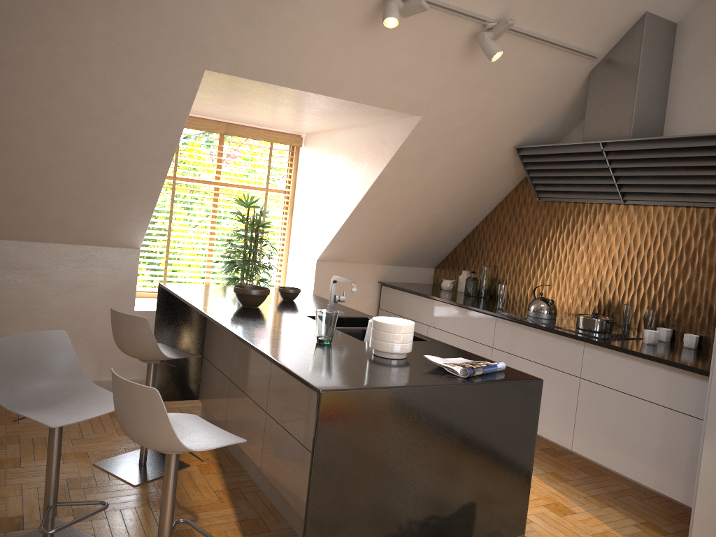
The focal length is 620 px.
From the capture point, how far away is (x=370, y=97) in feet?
12.6

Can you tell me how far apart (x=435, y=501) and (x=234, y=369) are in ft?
5.82

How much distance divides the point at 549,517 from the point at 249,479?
163 cm

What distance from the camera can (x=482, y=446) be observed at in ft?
7.69

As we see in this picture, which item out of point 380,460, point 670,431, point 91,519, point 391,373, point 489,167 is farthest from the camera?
point 489,167

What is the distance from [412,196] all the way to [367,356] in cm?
247

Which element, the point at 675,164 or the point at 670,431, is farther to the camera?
the point at 675,164

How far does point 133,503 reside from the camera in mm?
2981

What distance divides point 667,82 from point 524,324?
1.79m

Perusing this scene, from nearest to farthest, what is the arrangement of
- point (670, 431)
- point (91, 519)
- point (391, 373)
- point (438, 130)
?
point (391, 373), point (91, 519), point (670, 431), point (438, 130)

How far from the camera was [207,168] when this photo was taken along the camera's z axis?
5.35 metres

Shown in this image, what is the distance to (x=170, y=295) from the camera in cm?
412

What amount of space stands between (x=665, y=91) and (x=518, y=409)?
257cm

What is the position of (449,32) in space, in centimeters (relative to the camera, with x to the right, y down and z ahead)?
(52, -120, 356)

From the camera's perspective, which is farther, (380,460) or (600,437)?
(600,437)

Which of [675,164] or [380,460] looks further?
[675,164]

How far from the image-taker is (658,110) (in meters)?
3.91

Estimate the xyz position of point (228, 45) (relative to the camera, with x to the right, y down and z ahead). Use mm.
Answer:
(-686, -1042, 3276)

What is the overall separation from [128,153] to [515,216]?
299 centimetres

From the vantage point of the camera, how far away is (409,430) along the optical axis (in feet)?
7.11

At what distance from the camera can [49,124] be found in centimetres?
343

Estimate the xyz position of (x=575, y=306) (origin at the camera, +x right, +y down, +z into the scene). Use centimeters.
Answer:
(156, 46, 446)

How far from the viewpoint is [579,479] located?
3.89 metres
